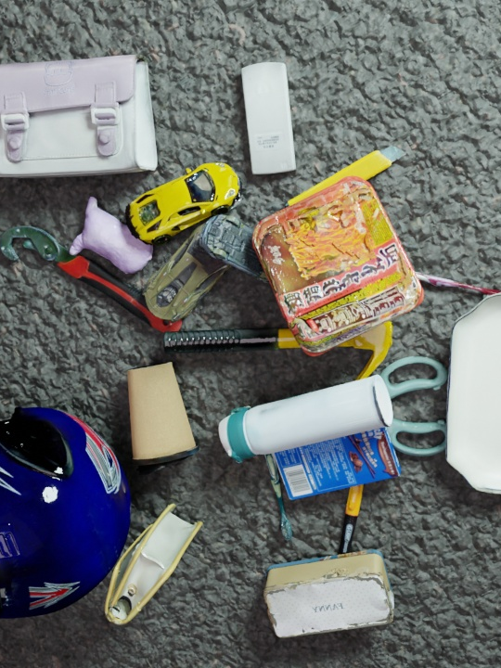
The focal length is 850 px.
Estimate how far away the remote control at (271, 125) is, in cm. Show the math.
Edge pixels: (263, 62), (274, 173)
Actual size across the line of sight ≈ 14.0 cm
Apparent size = √((274 - 263)² + (173 - 62)²) = 112 px
Distance from the camera = focal length · actual size / apparent size = 850 · 14.0 / 112 = 106.2 cm
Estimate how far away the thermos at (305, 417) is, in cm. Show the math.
Edge pixels: (219, 440), (390, 399)
Actual size across the line of sight ≈ 22.5 cm
Apparent size = √((390 - 219)² + (440 - 399)²) = 176 px
Distance from the camera = focal length · actual size / apparent size = 850 · 22.5 / 176 = 108.7 cm
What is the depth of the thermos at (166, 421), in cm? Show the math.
Edge pixels: (146, 366), (167, 462)
Actual size across the line of sight ≈ 13.2 cm
Apparent size = √((167 - 146)² + (462 - 366)²) = 98 px
Distance from the camera = focal length · actual size / apparent size = 850 · 13.2 / 98 = 114.5 cm
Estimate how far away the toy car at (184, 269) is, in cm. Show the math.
Edge pixels: (217, 217), (144, 295)
Actual size across the line of sight ≈ 14.0 cm
Apparent size = √((217 - 144)² + (295 - 217)²) = 107 px
Distance from the camera = focal length · actual size / apparent size = 850 · 14.0 / 107 = 111.2 cm
